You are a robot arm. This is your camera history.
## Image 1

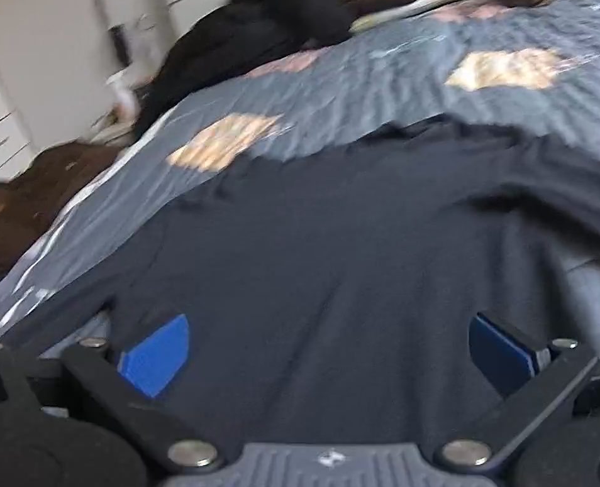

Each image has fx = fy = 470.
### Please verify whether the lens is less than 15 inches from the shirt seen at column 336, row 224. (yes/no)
no

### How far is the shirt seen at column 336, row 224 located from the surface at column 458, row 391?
10 inches

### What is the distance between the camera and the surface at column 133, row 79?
75 inches

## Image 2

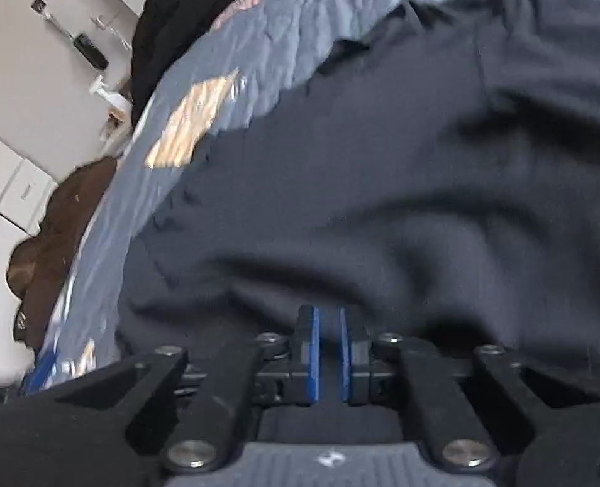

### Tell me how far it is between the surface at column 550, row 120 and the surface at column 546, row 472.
9 inches

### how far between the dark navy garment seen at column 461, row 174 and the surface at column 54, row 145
91 inches

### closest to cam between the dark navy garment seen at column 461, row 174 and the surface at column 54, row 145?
the dark navy garment seen at column 461, row 174

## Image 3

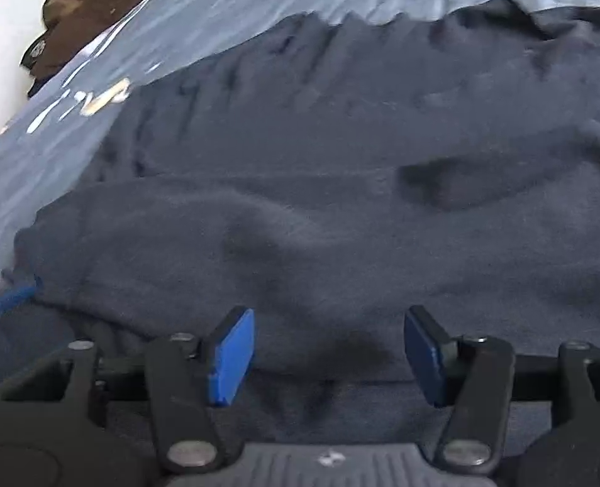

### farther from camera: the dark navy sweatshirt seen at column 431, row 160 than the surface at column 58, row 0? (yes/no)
no

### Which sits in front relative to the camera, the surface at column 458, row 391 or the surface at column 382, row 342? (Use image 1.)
the surface at column 458, row 391

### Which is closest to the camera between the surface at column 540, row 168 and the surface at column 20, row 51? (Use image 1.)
the surface at column 540, row 168

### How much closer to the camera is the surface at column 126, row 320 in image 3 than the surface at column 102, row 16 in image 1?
61 inches

